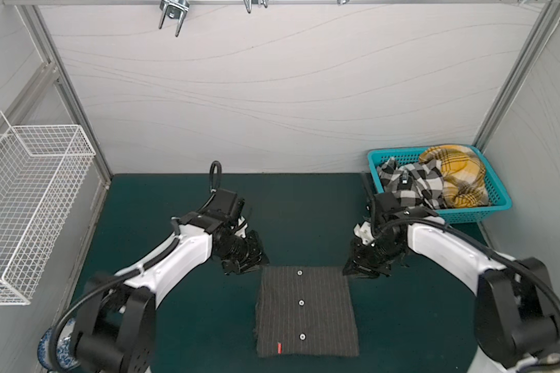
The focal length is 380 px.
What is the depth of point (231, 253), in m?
0.769
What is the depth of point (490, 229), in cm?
115.9
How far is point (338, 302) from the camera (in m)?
0.925
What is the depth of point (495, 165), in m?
1.127
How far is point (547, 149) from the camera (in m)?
0.916
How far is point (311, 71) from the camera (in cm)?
100.2
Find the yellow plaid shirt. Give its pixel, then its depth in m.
(463, 171), 1.084 m
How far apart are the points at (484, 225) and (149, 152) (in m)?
1.077
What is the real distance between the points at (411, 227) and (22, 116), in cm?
82.8
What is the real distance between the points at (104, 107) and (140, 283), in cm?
75.4
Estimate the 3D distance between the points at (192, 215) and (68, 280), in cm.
58.2
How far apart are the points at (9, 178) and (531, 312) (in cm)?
95.1
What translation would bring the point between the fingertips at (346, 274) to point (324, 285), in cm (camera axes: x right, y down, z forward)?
-5.0, 3.6, 4.0
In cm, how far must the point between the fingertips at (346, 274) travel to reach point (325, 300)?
8.4
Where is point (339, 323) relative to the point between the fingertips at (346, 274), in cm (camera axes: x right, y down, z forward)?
-2.5, 10.9, -3.5
